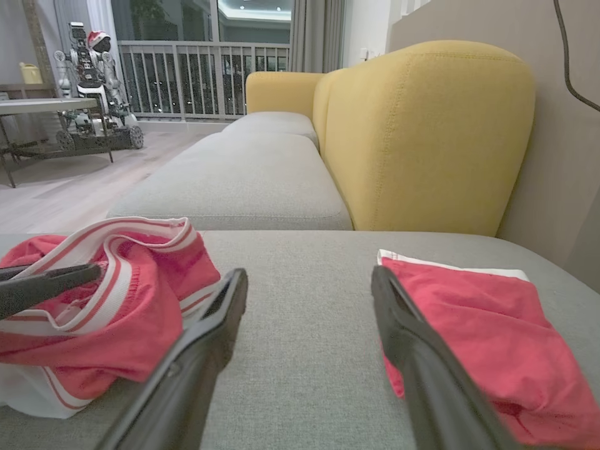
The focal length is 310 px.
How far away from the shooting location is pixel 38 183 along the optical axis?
1.97 metres

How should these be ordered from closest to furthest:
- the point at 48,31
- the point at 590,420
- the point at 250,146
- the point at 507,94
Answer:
the point at 590,420, the point at 507,94, the point at 250,146, the point at 48,31

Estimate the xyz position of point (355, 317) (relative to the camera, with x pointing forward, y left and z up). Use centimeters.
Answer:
(30.3, -5.6, -9.3)

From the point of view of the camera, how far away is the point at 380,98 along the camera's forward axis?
62.6 centimetres

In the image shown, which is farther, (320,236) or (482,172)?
(482,172)

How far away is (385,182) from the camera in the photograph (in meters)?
0.64

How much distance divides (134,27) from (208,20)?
906mm

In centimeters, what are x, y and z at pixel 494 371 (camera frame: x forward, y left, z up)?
(21.0, -14.0, -10.6)

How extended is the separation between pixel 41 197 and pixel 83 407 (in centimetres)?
203.6

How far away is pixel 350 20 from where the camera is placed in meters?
3.02

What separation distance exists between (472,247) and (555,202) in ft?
0.68

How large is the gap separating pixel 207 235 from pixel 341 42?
11.993ft

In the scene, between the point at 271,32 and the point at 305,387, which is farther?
the point at 271,32

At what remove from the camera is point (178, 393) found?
2.50 inches

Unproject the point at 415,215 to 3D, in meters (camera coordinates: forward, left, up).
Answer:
(0.656, -0.247, 0.020)

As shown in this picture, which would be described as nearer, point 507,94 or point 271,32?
point 507,94

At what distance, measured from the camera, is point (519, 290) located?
28.7 cm

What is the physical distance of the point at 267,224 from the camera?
2.217 feet

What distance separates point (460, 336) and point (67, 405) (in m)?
0.30

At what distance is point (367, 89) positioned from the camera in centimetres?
73.6

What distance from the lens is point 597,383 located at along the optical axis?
0.25 metres

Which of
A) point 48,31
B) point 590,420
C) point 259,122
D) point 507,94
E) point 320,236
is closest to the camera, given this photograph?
point 590,420

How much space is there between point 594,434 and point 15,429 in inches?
15.70
